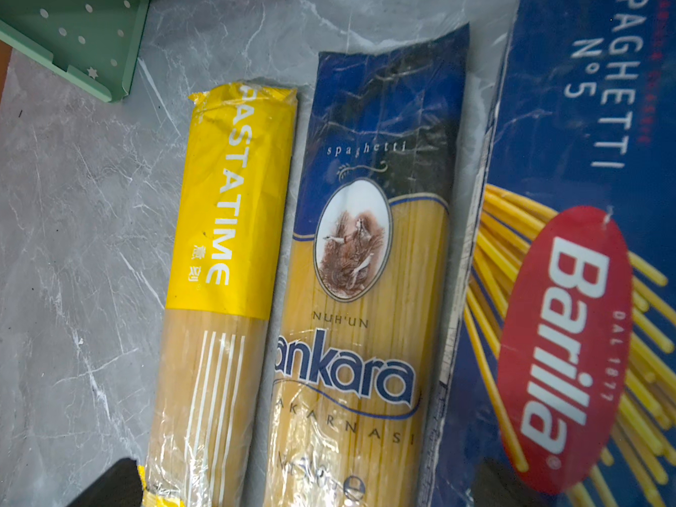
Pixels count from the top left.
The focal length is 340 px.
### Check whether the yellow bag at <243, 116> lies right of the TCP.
No

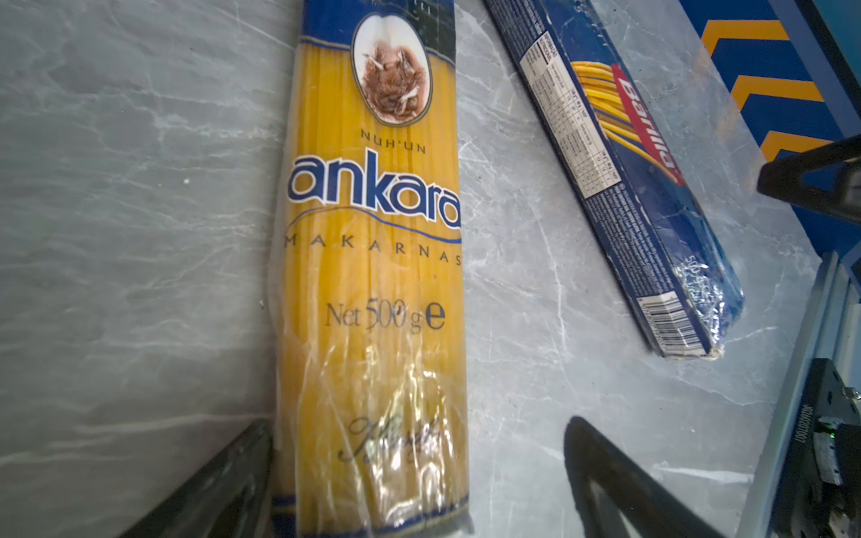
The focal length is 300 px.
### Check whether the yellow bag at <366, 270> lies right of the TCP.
No

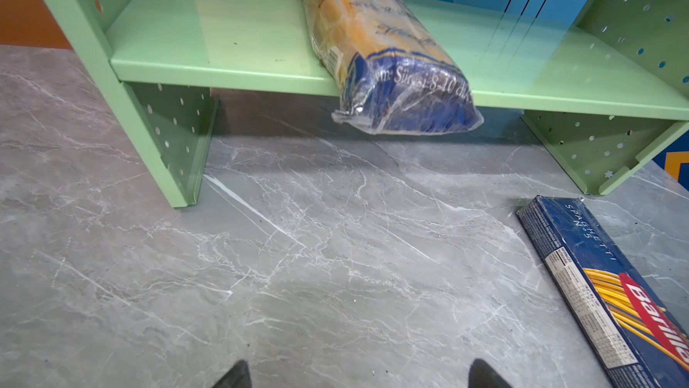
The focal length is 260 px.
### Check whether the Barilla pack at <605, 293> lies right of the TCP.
Yes

